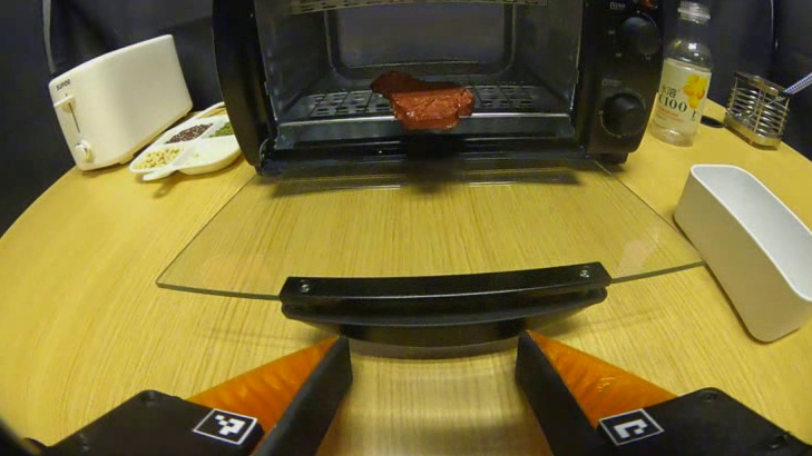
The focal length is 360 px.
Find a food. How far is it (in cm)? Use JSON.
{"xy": [423, 101], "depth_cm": 26.1}
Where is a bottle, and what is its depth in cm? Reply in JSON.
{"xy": [684, 78], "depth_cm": 29.7}
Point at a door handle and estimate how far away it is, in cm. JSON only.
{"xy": [443, 293], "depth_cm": 13.3}
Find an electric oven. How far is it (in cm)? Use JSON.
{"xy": [443, 59], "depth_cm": 43.8}
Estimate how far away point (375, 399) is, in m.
0.13
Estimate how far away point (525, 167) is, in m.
0.30
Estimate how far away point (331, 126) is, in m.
0.29
